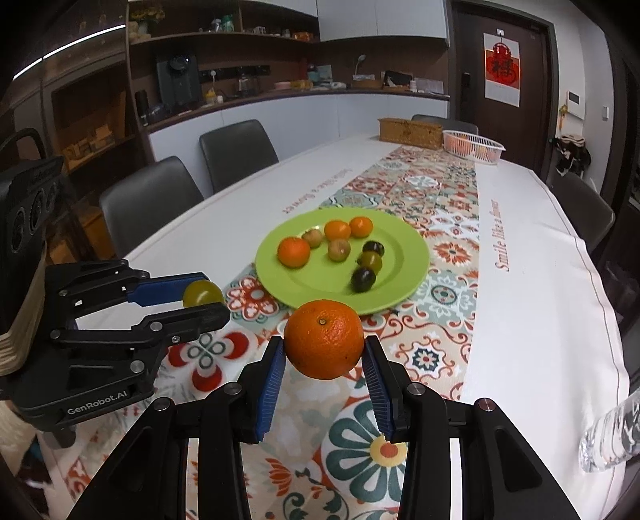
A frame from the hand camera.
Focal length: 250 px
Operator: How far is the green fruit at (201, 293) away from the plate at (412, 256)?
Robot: 24.5cm
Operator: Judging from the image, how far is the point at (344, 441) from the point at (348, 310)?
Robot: 12.0cm
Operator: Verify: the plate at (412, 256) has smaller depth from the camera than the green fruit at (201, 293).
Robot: no
